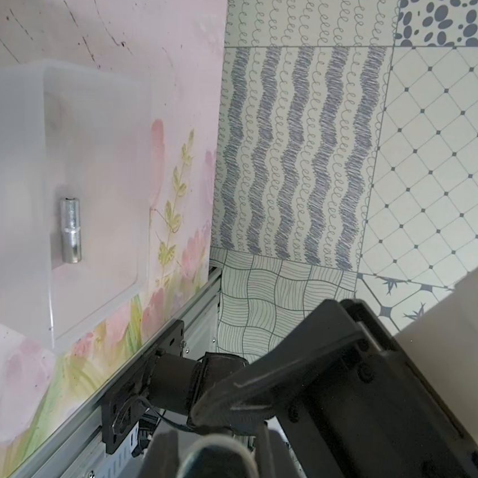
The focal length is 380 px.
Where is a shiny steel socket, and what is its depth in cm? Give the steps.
Location: (69, 204)
Endpoints: (69, 197), (72, 263)
Apparent span = sqrt((72 - 69)^2 + (263 - 197)^2) = 66 px
Actual span ≈ 4.9 cm
Depth = focal length * actual span / apparent span = 380 * 4.9 / 66 = 28.2 cm
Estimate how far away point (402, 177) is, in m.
0.636
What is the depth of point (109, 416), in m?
0.402
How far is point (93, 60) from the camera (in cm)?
31.6
